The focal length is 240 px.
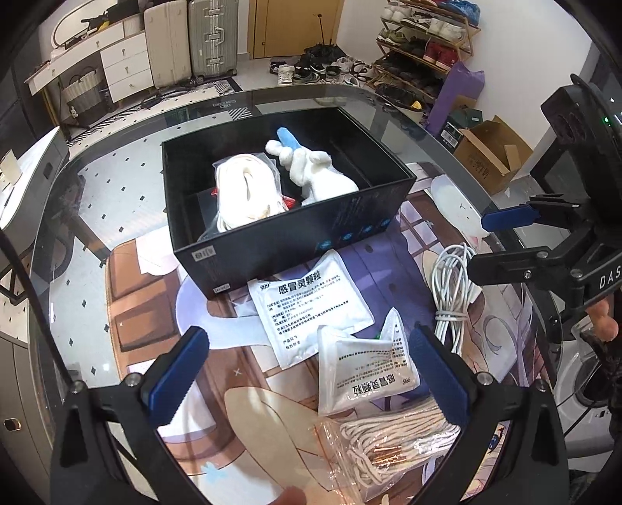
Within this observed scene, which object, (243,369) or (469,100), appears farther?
(469,100)

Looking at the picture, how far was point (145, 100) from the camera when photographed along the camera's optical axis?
3.485 ft

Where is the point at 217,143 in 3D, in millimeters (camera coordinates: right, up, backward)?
(-82, 102, -184)

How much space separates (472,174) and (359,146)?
128.6 centimetres

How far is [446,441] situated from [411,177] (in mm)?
207

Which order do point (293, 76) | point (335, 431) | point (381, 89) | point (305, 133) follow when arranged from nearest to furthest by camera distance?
point (335, 431)
point (305, 133)
point (381, 89)
point (293, 76)

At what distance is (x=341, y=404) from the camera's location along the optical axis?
144 mm

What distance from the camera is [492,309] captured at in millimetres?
204

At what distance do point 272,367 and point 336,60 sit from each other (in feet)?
7.825

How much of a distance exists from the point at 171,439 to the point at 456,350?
24.3cm

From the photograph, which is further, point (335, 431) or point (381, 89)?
point (381, 89)

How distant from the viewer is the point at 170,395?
6.4 cm

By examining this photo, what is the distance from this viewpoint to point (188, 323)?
16.4 centimetres

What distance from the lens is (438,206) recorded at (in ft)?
0.870

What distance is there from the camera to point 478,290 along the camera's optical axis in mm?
180

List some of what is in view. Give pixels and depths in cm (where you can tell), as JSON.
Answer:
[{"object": "coiled white cable", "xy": [453, 288]}, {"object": "black box", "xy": [295, 241], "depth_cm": 16.5}, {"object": "white plush toy", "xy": [318, 175], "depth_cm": 19.5}, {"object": "bagged white rope", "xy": [244, 190]}]

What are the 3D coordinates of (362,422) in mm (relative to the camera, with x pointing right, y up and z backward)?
(37, -114, -135)

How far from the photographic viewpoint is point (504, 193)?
109.6cm
